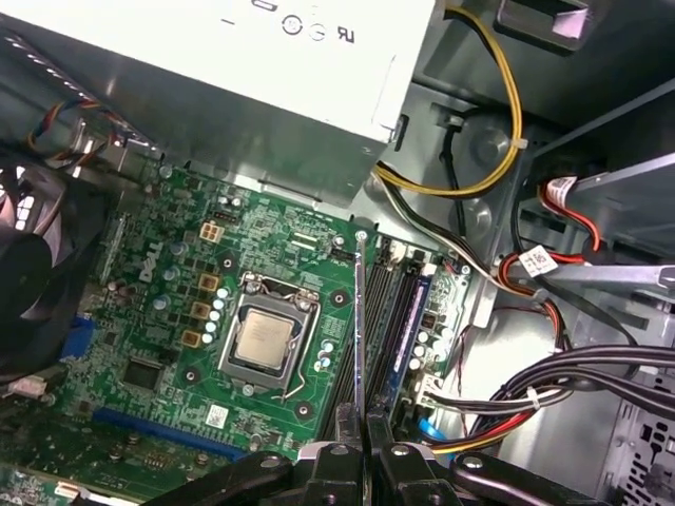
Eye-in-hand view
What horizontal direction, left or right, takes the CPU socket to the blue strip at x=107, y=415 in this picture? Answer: left
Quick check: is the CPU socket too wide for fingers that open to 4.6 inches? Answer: no
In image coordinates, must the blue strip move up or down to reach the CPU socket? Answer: up
